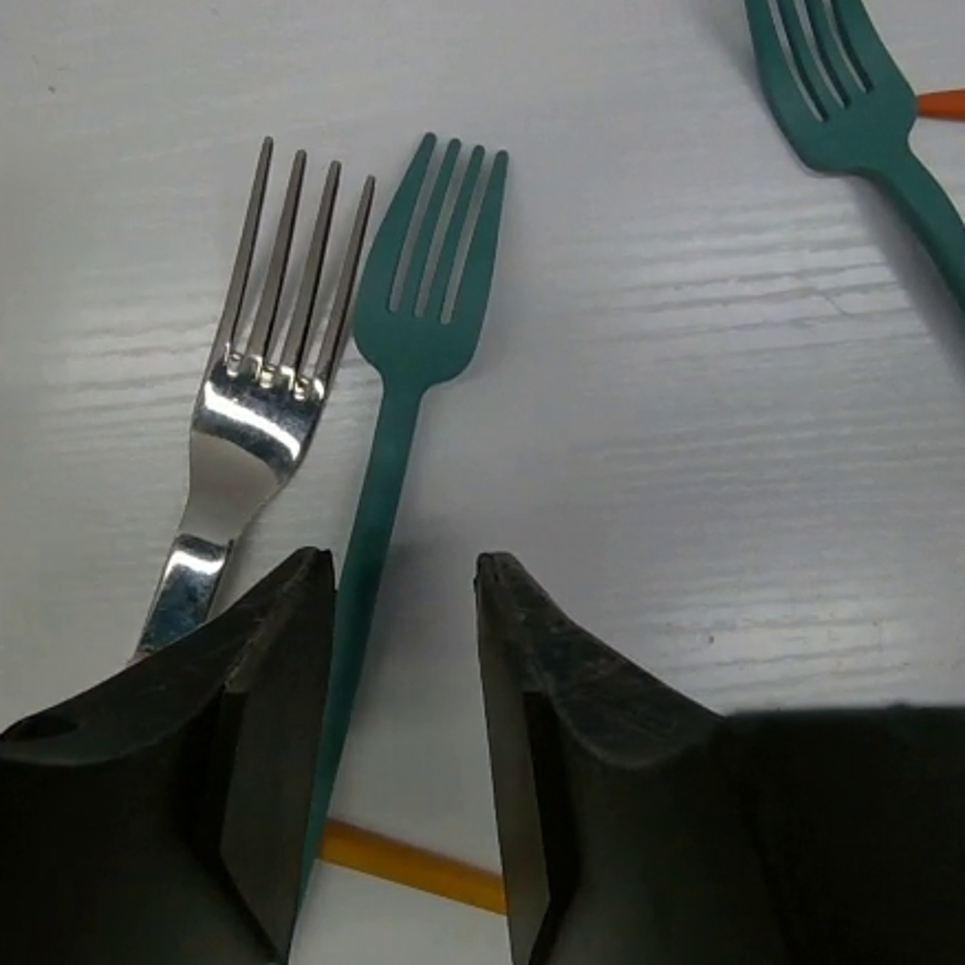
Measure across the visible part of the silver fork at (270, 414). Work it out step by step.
True span ≈ 2.4 cm
Opposite edges: (197, 395), (316, 427)
Apparent span = sqrt((316 - 197)^2 + (427 - 395)^2) = 123 px
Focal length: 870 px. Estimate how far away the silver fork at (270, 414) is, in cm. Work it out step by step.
Depth = focal length * true span / apparent span = 870 * 2.4 / 123 = 17.0 cm
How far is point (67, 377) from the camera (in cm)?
17.0
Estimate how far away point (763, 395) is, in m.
0.166
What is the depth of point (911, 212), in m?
0.158
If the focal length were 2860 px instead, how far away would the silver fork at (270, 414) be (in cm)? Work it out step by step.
Depth = focal length * true span / apparent span = 2860 * 2.4 / 123 = 55.8 cm
